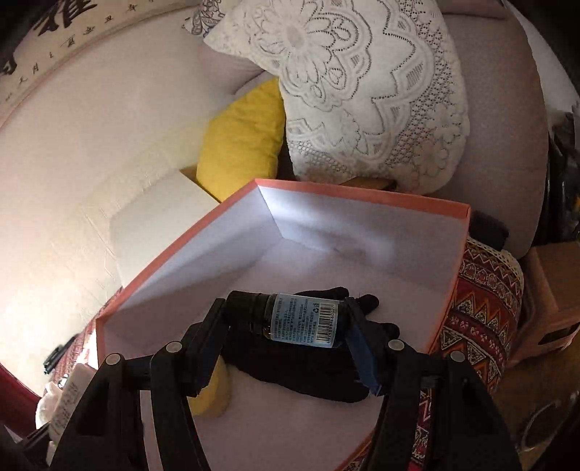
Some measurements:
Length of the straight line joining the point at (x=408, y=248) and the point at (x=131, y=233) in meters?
0.620m
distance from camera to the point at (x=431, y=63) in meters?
0.219m
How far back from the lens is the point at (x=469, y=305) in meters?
0.225m
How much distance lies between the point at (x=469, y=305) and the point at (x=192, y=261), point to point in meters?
0.371m
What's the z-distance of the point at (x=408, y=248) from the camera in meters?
0.239m
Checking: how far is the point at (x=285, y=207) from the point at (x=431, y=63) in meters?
0.310m
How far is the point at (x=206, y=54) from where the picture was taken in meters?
0.510m
